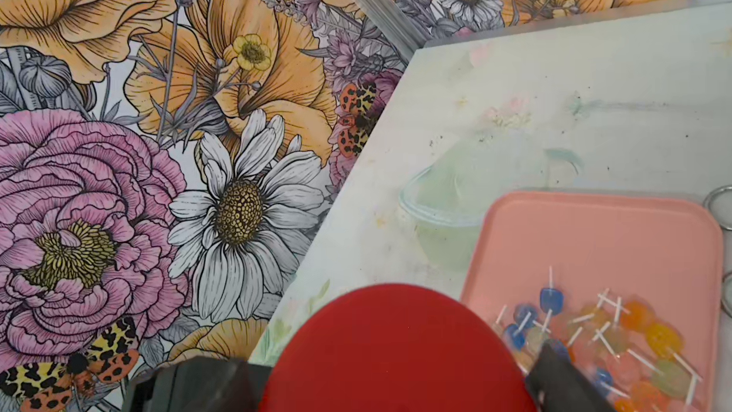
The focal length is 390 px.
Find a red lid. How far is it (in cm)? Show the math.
Location: (394, 397)
Edge pixels: (267, 384), (523, 384)
Size in pixels = 523 - 267 = 256 px
Real size ≈ 5.5 cm
Depth = focal length × real size / size in pixels = 390 × 5.5 / 256 = 8.4 cm
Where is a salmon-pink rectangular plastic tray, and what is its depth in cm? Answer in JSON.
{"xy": [644, 247], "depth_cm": 34.6}
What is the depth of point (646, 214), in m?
0.359
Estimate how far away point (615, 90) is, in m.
0.451
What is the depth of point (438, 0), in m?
0.716
